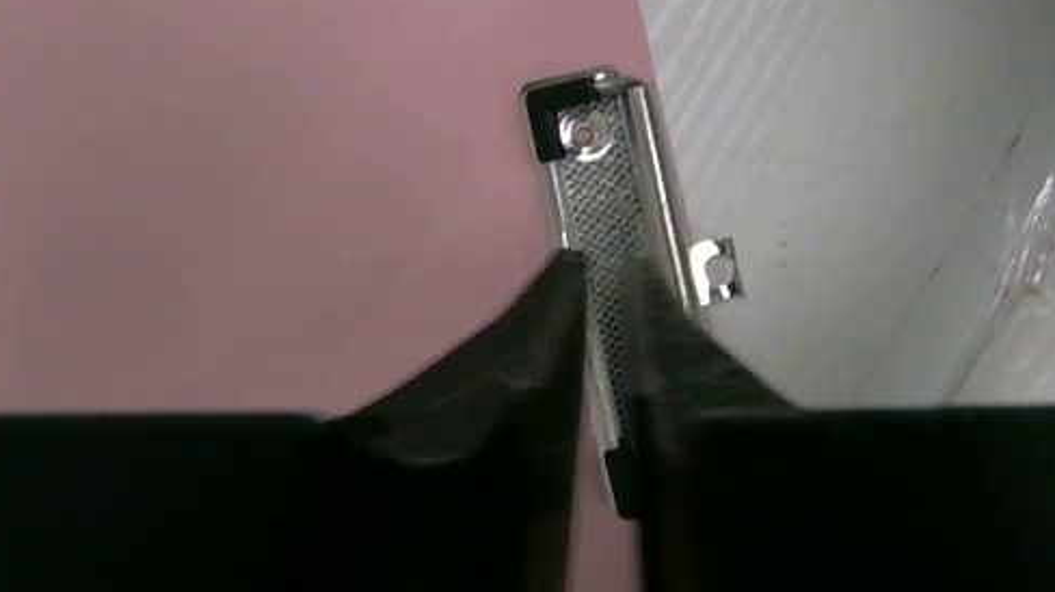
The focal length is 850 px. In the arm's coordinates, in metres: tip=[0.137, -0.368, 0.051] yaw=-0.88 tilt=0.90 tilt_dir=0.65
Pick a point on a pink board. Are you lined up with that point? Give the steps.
Pink board: at (238, 184)
Where the gripper would land if lowered straight down: (602, 251)
Gap right in the picture ≈ -0.080 m
Gap up in the picture ≈ 0.015 m
Picture right, in the arm's axes = (cos(yaw), sin(yaw)) = (cos(-0.88), sin(-0.88)) = (0.637, -0.771)
Picture up, in the arm's axes = (-sin(yaw), cos(yaw)) = (0.771, 0.637)
Move = gap right × picture right + gap up × picture up = -0.080 × (0.637, -0.771) + 0.015 × (0.771, 0.637) = (-0.039, 0.071) m
Goal = tip + move = (0.137, -0.368) + (-0.039, 0.071) = (0.098, -0.297) m
Distance to move = √((-0.039)² + 0.071²) = 0.081 m
Lined up (within 0.02 m)? 0.081 ≥ 0.02, so no
